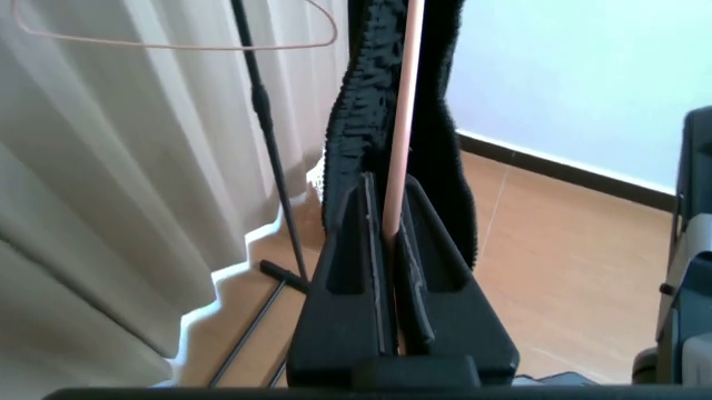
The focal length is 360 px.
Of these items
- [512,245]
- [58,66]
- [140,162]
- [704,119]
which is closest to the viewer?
[704,119]

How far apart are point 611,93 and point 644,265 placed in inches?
25.84

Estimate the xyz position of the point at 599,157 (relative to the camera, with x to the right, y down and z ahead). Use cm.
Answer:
(103.8, -18.2, 151.1)

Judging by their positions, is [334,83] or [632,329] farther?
[334,83]

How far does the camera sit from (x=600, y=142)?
4.804 ft

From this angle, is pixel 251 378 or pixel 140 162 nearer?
pixel 140 162

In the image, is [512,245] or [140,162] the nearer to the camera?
[140,162]

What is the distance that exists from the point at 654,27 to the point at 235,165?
1408 millimetres

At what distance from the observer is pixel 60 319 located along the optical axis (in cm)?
78.5

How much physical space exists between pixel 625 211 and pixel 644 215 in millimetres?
70

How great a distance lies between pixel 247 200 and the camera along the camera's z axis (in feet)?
4.350

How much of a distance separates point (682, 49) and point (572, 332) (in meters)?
0.977

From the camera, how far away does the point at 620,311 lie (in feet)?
4.063

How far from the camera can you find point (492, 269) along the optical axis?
1.370m

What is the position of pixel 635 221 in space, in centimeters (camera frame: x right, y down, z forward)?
(117.1, 8.8, 148.0)

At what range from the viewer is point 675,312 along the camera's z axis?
0.321 metres

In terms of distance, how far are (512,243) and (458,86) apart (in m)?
0.716

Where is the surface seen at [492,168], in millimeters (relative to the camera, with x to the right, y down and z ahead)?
(664, -153, 1720)

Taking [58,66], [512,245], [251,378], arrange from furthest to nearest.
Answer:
[512,245] > [251,378] > [58,66]

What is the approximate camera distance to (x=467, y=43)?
1.446m

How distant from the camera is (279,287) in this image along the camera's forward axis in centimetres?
133.4

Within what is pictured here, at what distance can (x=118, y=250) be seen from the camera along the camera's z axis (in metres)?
0.899

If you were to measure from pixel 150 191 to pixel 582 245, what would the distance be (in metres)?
1.519
